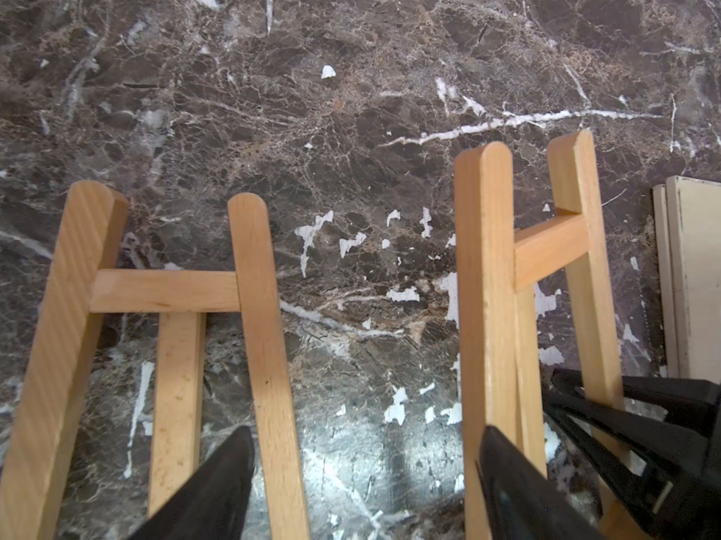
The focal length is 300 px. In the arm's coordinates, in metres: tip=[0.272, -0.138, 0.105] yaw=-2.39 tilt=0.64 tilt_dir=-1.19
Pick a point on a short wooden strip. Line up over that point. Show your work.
Short wooden strip: at (127, 291)
Where the gripper would land: (325, 375)
Gap right in the image ≈ -0.096 m
Gap up in the image ≈ 0.047 m
Image right, in the arm's axes = (cos(yaw), sin(yaw)) = (cos(-2.39), sin(-2.39)) = (-0.731, -0.683)
Image up, in the arm's axes = (-sin(yaw), cos(yaw)) = (0.683, -0.731)
Move = gap right × image right + gap up × image up = -0.096 × (-0.731, -0.683) + 0.047 × (0.683, -0.731) = (0.102, 0.031) m
Target = tip + move = (0.272, -0.138) + (0.102, 0.031) = (0.374, -0.107) m
Length of the move = √(0.102² + 0.031²) = 0.107 m
Lined up before the move (within 0.02 m)? 0.107 ≥ 0.02, so no
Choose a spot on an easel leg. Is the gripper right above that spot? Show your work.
Easel leg: at (94, 214)
Where the gripper would land: (325, 375)
Gap right in the image ≈ -0.110 m
Gap up in the image ≈ 0.080 m
Image right, in the arm's axes = (cos(yaw), sin(yaw)) = (cos(-2.39), sin(-2.39)) = (-0.731, -0.683)
Image up, in the arm's axes = (-sin(yaw), cos(yaw)) = (0.683, -0.731)
Move = gap right × image right + gap up × image up = -0.110 × (-0.731, -0.683) + 0.080 × (0.683, -0.731) = (0.135, 0.017) m
Target = tip + move = (0.272, -0.138) + (0.135, 0.017) = (0.407, -0.121) m
Length of the move = √(0.135² + 0.017²) = 0.136 m
Lined up (within 0.02 m)? 0.136 ≥ 0.02, so no
